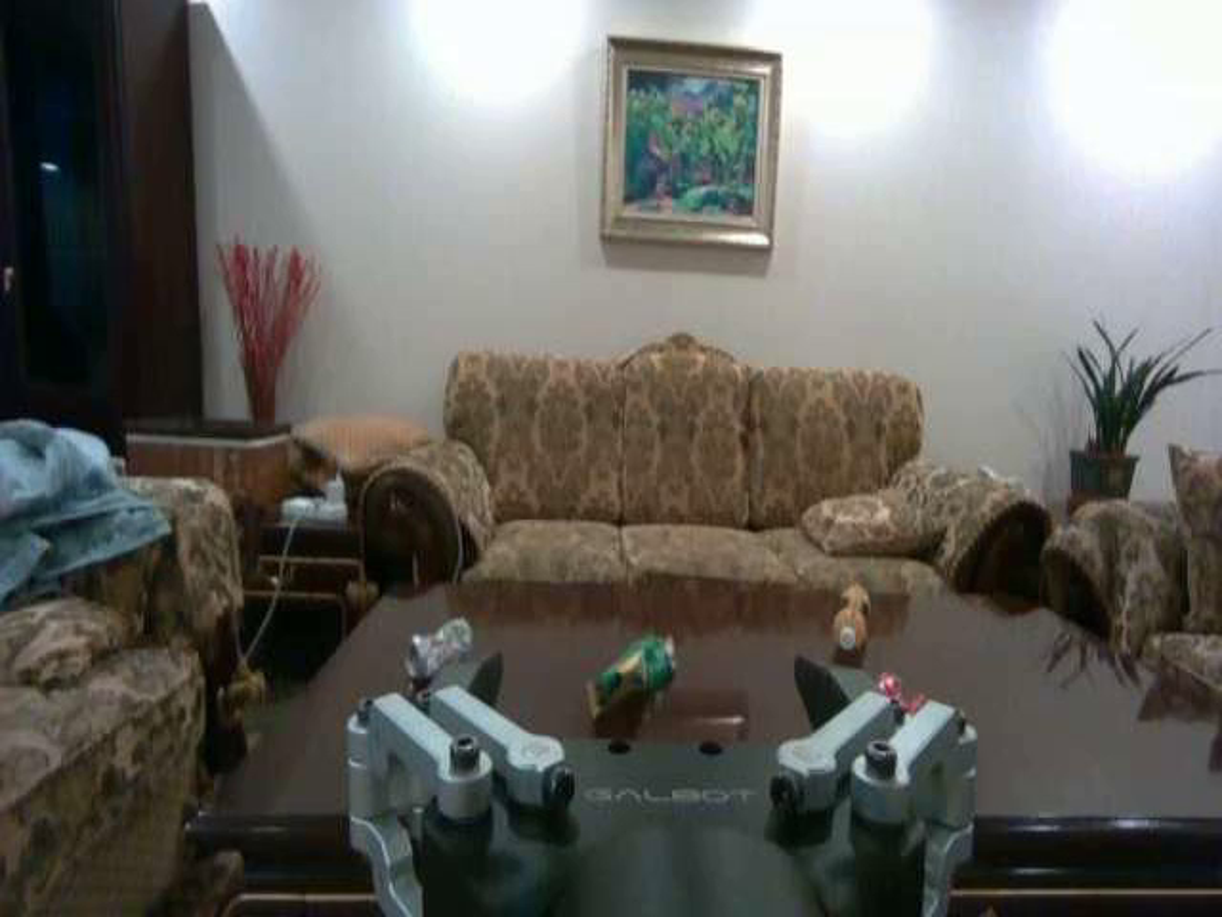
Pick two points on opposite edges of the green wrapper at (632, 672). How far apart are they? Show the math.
Actual span ≈ 16.5 cm
Edges: (589, 694), (672, 653)
Apparent span = √((672 - 589)² + (694 - 653)²) = 93 px
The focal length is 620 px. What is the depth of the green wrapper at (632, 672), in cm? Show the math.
Depth = focal length × actual span / apparent span = 620 × 16.5 / 93 = 110.0 cm
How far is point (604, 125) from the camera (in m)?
2.80
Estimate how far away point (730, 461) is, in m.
2.61
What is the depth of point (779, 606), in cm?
152.2
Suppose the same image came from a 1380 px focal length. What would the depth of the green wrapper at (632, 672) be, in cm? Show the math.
Depth = focal length × actual span / apparent span = 1380 × 16.5 / 93 = 244.8 cm
